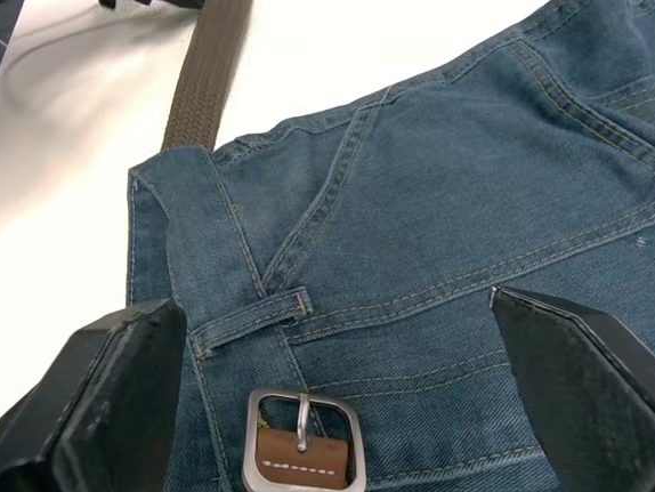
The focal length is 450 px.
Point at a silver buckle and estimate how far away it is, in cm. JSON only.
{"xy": [267, 491], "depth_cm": 13.2}
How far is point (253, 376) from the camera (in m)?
0.181
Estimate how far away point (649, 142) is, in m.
0.235
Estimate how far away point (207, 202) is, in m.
0.235
